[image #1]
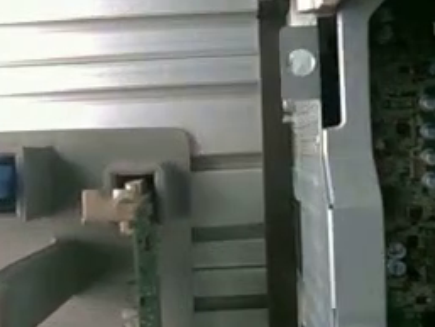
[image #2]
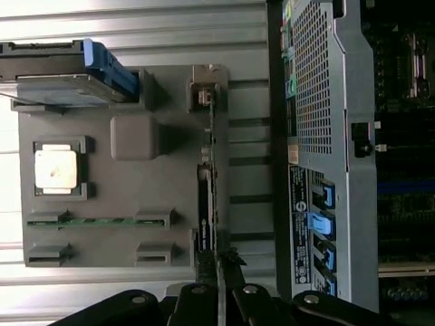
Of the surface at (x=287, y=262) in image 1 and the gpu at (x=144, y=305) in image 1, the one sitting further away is the surface at (x=287, y=262) in image 1.
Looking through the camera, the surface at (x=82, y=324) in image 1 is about 37.7 centimeters away.
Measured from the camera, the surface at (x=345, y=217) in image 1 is 20.6 centimeters away.
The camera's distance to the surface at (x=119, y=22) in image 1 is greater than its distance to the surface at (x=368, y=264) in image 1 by 17.1 centimeters.
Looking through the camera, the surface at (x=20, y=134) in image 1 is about 37.7 centimeters away.
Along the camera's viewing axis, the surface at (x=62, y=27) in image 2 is 36.2 centimeters out.
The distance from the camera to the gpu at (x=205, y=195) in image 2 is 29.4 centimeters.
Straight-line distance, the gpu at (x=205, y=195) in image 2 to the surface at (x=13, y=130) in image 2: 22.9 centimeters.
